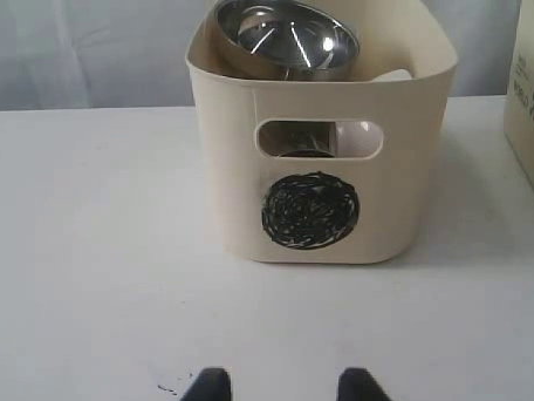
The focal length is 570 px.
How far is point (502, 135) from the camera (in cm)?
61.8
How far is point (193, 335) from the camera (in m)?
0.366
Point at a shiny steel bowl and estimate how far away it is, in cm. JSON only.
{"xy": [269, 40], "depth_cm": 47.9}
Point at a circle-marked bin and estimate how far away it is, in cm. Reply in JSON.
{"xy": [347, 210], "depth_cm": 37.9}
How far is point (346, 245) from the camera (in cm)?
40.0
